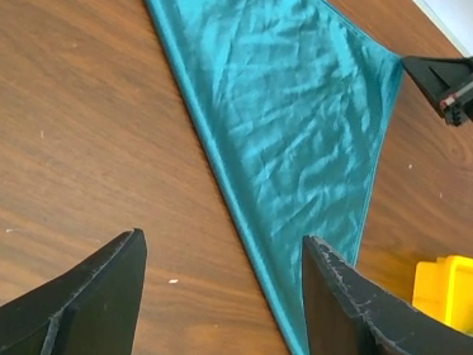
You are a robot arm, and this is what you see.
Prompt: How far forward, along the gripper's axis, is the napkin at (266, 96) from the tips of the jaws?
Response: 32.3 centimeters

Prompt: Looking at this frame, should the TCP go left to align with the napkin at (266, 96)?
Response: no

